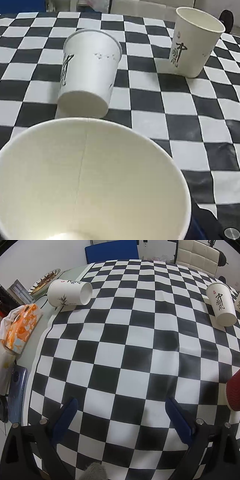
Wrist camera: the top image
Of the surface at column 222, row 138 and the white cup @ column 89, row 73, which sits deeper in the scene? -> the surface at column 222, row 138
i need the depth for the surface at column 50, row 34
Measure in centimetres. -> about 37.4 centimetres
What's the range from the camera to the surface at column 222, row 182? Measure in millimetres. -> about 232 millimetres
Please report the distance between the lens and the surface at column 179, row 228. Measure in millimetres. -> about 83 millimetres
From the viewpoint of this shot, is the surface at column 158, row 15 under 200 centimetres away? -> yes
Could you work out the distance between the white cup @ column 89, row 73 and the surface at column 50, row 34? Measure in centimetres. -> about 20.0 centimetres
